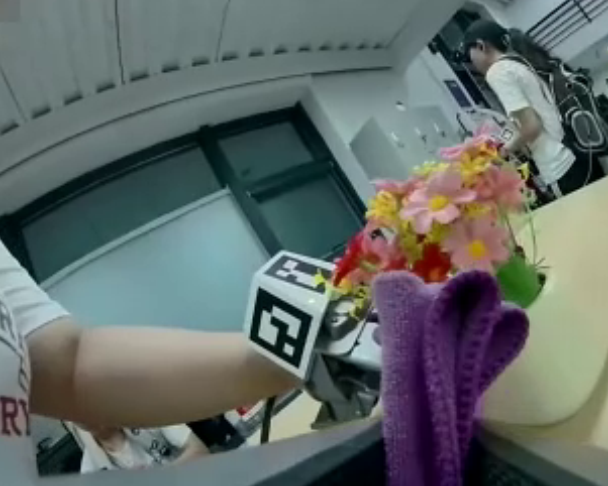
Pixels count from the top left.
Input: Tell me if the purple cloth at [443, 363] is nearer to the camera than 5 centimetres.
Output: No.
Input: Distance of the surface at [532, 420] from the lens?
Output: It's roughly 13.6 centimetres from the lens.
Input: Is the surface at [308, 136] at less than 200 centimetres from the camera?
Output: No.
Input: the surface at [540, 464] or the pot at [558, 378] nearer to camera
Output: The surface at [540, 464] is closer.
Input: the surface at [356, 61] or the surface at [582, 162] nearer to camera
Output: I'd say the surface at [582, 162].
